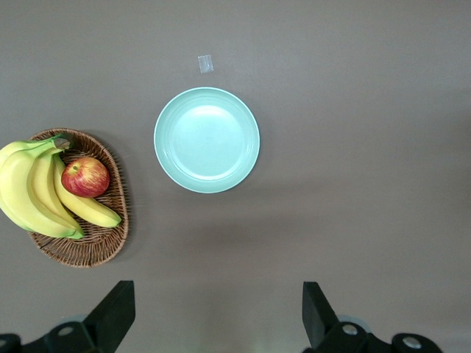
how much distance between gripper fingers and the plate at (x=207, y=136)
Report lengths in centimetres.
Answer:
41.6 cm
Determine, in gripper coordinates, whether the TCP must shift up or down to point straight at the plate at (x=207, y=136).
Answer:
up
